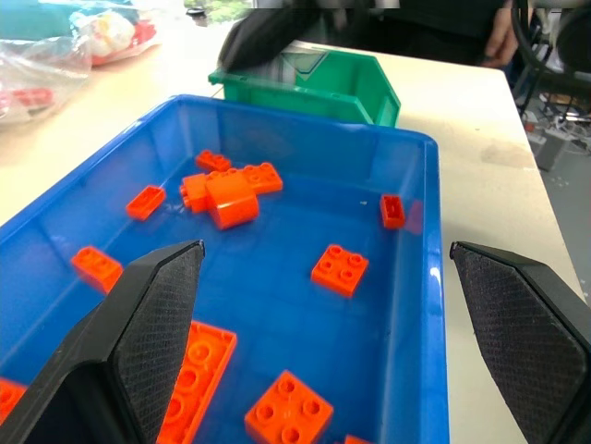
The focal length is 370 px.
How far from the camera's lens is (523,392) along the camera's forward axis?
6.9 cm

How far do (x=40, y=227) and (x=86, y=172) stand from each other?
46mm

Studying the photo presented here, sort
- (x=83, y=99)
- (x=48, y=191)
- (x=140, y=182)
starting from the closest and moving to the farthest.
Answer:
(x=48, y=191) < (x=140, y=182) < (x=83, y=99)

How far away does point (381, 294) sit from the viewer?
0.238 metres

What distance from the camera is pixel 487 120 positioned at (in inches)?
18.98

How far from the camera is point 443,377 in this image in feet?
0.469

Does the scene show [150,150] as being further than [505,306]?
Yes

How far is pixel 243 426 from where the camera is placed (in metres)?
0.180

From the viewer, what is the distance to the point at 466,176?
1.203 ft

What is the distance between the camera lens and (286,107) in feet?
1.047

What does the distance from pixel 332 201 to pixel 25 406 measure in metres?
0.271

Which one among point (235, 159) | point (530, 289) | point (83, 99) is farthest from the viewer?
point (83, 99)

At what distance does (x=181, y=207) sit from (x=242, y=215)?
0.056 meters

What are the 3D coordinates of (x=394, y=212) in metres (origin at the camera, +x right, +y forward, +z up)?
(0.078, 0.286, 0.009)

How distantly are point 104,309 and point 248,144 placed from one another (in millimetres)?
280

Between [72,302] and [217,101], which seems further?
[217,101]

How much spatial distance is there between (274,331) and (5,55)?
0.429 meters

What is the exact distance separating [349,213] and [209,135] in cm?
14.8

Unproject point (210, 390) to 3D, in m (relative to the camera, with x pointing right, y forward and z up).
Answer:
(-0.043, 0.180, -0.083)

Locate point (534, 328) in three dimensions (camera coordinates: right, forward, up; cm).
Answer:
(4.5, 6.7, -2.0)

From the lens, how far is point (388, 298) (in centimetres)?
23.5

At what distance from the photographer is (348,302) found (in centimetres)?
23.4
